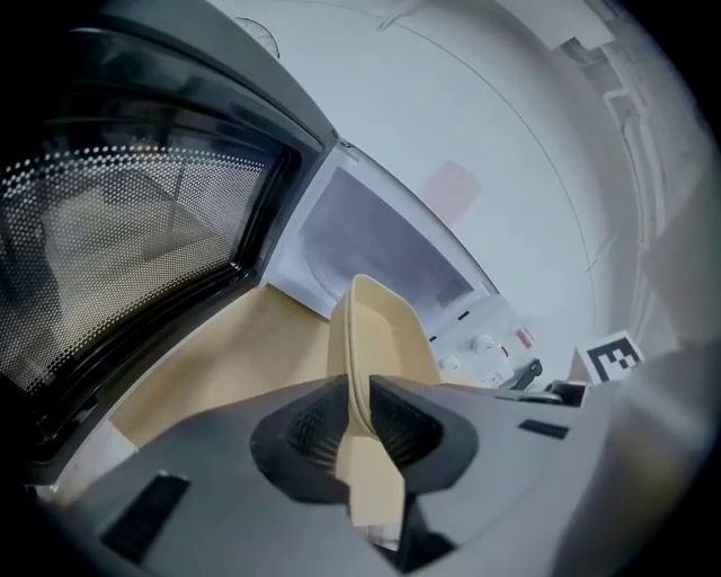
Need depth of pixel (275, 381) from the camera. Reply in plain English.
19.0 centimetres.

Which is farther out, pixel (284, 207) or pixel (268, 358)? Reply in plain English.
The more distant is pixel (268, 358).

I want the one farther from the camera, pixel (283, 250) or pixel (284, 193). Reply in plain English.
Pixel (283, 250) is further away.

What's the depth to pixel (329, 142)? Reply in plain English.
Its depth is about 14.8 centimetres.

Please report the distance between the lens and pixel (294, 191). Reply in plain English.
16.9 centimetres from the camera.

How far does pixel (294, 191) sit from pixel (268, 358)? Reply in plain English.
approx 21.4 centimetres

